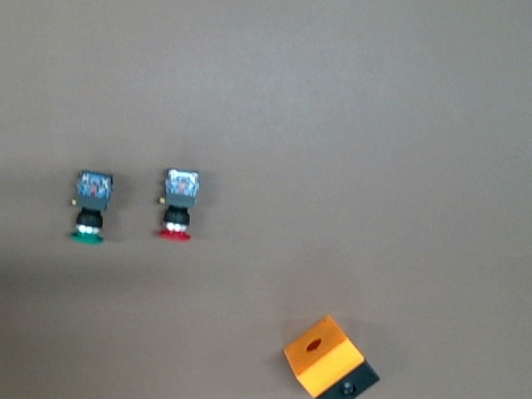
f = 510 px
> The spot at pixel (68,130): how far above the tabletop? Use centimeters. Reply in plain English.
Its height is 0.0 centimeters.
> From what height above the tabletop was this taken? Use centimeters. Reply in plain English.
The camera is at 58.8 centimeters.
